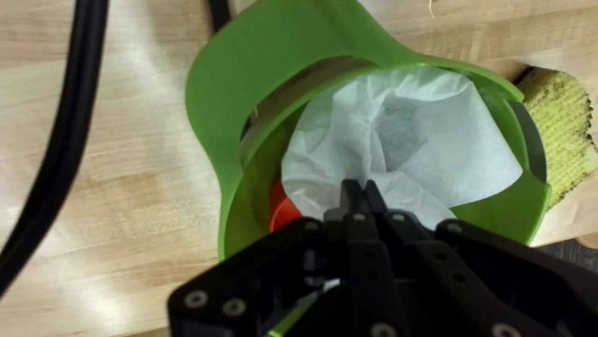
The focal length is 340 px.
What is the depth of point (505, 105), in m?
0.174
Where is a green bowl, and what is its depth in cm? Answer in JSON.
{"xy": [289, 40], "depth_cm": 13.3}
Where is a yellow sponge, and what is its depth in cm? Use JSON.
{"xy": [561, 136], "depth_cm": 25.5}
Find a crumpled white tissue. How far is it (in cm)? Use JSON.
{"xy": [448, 161], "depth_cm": 18.7}
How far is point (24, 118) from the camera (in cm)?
19.8
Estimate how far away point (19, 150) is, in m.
0.206
